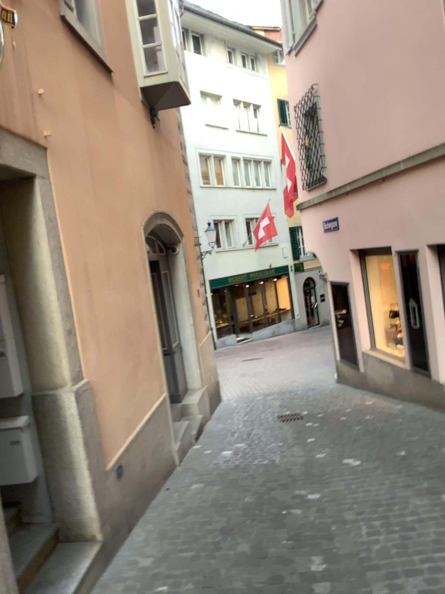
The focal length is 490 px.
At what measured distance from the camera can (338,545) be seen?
3.16 metres

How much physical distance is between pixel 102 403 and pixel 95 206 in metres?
1.57

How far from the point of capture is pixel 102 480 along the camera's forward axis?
11.2 ft

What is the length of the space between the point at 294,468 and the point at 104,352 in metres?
2.26

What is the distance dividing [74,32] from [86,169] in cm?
119

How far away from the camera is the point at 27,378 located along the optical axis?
129 inches

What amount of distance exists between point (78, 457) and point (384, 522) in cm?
215

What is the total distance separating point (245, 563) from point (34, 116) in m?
3.09

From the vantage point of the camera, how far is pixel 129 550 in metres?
3.43

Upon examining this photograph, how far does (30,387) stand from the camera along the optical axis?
129 inches

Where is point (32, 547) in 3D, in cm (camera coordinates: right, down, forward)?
(-116, 154, 297)

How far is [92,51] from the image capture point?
447 cm

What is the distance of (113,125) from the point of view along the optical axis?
4.75 metres

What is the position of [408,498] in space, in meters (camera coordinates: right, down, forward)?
(1.42, 1.56, 3.74)

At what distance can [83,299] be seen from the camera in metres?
3.54

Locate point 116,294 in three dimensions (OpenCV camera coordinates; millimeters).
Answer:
(-924, -5, 4191)

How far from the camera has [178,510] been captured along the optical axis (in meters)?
4.05
